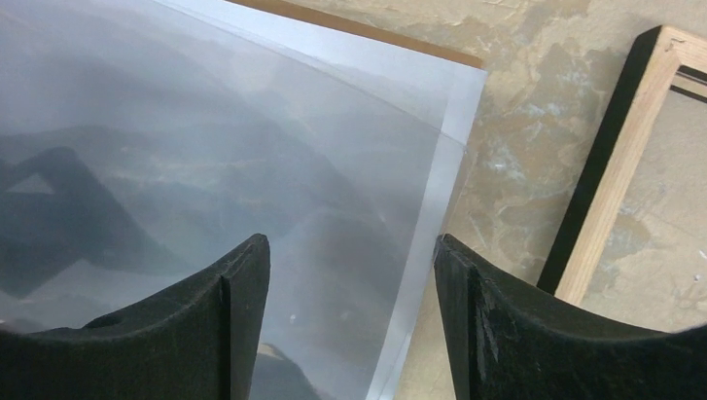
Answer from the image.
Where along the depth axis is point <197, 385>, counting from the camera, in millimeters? 82 millimeters
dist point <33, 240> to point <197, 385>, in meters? 0.199 meters
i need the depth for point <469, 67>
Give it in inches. 8.4 inches
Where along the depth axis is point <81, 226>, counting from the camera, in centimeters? 22.2 centimeters
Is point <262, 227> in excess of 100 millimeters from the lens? Yes
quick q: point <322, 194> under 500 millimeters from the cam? Yes
